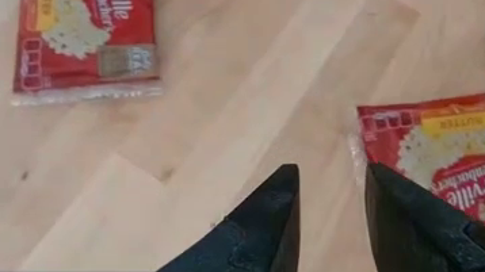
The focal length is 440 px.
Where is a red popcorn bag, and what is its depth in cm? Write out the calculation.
Location: (84, 33)
Endpoints: (21, 10), (152, 2)
Apparent size = √((152 - 21)² + (10 - 2)²) = 131 px
Real size ≈ 9.9 cm
Depth = focal length × real size / apparent size = 440 × 9.9 / 131 = 33.3 cm
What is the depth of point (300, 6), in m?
0.386
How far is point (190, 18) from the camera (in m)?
0.369
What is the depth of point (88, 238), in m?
0.296
